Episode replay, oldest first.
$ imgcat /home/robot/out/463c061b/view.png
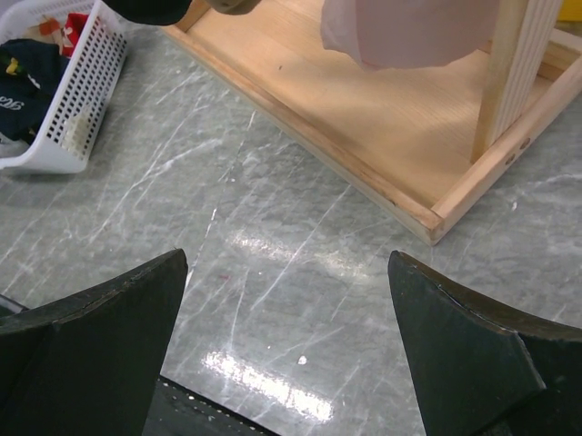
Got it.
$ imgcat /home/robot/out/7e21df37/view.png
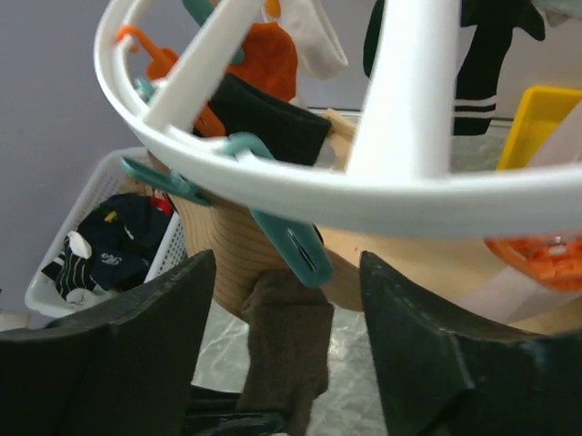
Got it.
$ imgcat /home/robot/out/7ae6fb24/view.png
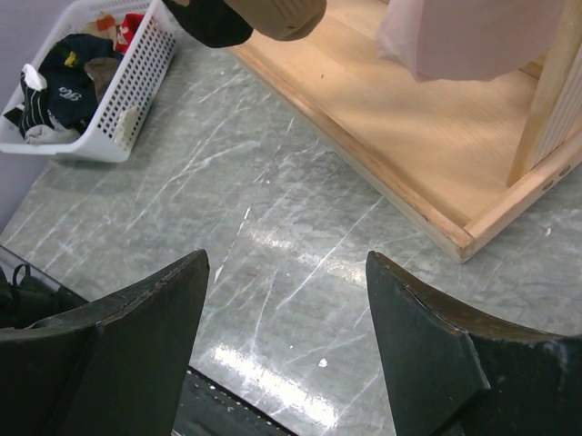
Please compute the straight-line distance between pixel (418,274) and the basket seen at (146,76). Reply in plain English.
Just about 21.8 inches.
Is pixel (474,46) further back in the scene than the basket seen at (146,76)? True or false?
false
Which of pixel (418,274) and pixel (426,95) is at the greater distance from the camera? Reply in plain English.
Pixel (426,95) is farther.
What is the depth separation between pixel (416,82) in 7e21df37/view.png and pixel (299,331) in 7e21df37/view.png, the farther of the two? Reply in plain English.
4.6 inches more distance.
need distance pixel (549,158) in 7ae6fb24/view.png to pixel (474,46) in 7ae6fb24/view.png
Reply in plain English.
That's roughly 5.4 inches.
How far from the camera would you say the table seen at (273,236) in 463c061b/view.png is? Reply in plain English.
17.0 inches from the camera.
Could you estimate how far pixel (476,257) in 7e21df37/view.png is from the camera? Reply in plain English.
It's 20.4 inches away.
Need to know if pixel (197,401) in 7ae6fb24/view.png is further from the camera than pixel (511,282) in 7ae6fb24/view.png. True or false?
true
